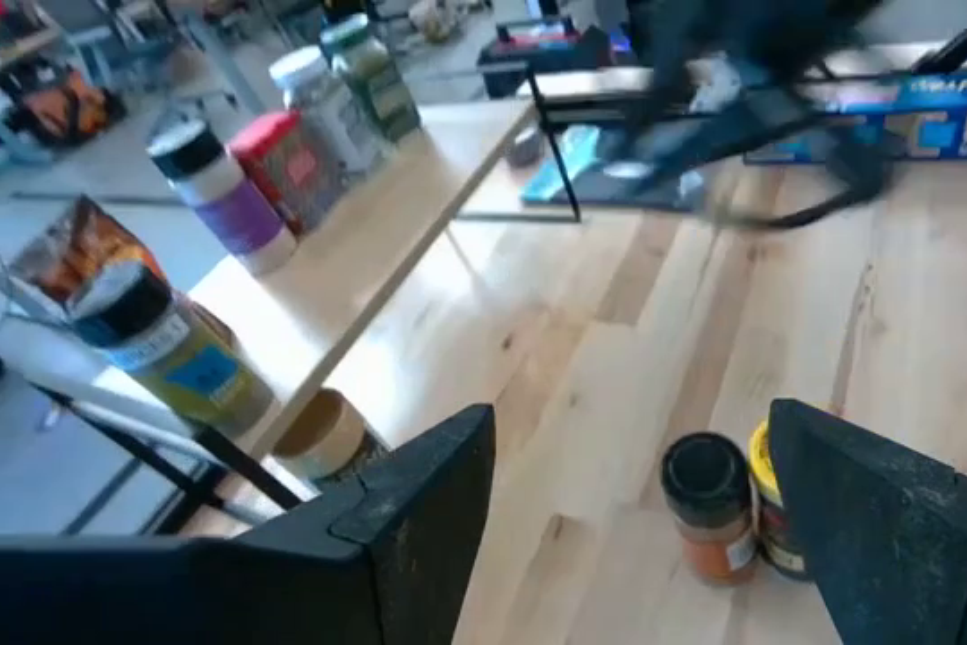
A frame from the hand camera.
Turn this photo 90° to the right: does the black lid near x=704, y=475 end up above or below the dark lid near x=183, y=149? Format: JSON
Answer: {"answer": "below"}
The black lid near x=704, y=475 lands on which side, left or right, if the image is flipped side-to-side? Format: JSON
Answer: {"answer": "left"}
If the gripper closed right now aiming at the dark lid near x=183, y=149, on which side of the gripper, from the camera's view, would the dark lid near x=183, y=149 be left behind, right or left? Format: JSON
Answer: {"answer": "left"}
